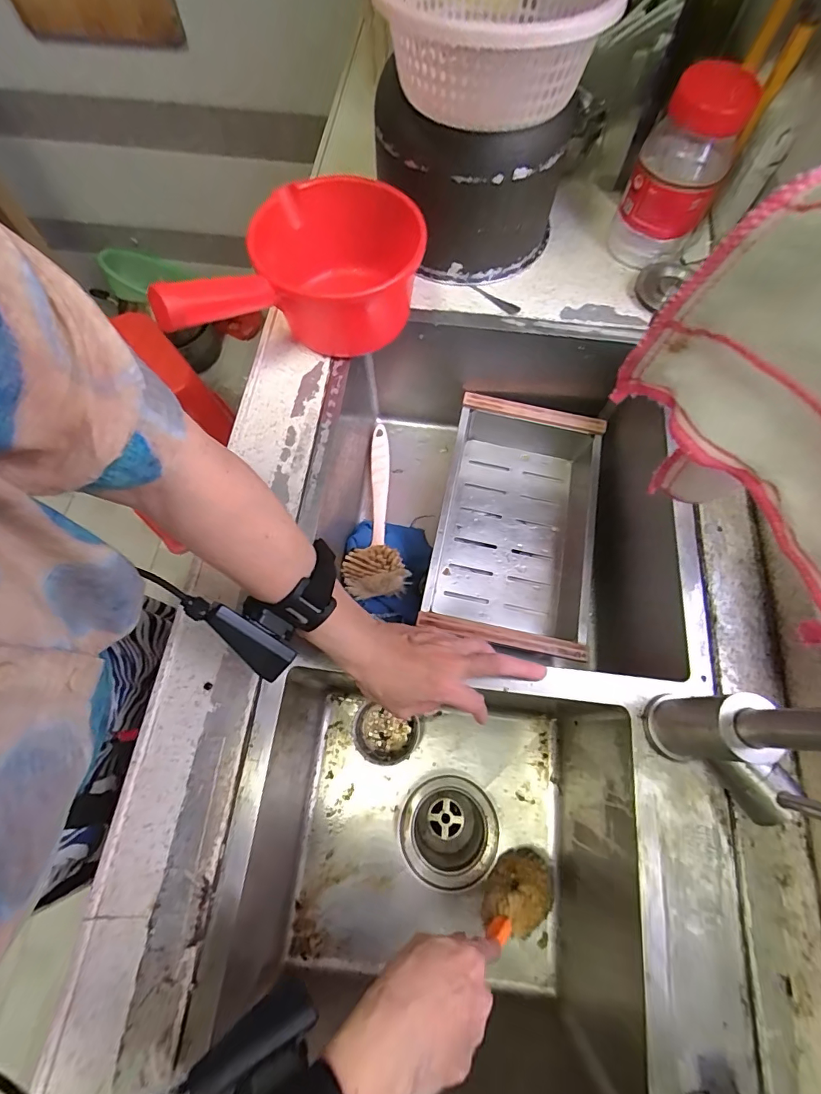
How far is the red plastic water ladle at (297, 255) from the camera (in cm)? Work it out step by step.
Endpoints: (148, 288), (412, 288)
Actual size ≈ 28.0 cm
Size in pixels = 412 − 148 = 264 px
Focal length ≈ 450 px
Distance from the camera = focal length × actual size ÷ size in pixels = 450 × 28.0 ÷ 264 = 47.7 cm
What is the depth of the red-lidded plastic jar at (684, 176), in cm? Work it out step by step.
Endpoints: (736, 62), (631, 268)
Actual size ≈ 26.0 cm
Size in pixels = √((736 − 631)² + (268 − 62)²) = 231 px
Distance from the camera = focal length × actual size ÷ size in pixels = 450 × 26.0 ÷ 231 = 50.6 cm
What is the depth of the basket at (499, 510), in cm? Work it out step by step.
Endpoints: (550, 409), (501, 646)
Actual size ≈ 33.2 cm
Size in pixels = √((550 − 501)² + (646 − 409)²) = 242 px
Distance from the camera = focal length × actual size ÷ size in pixels = 450 × 33.2 ÷ 242 = 61.7 cm
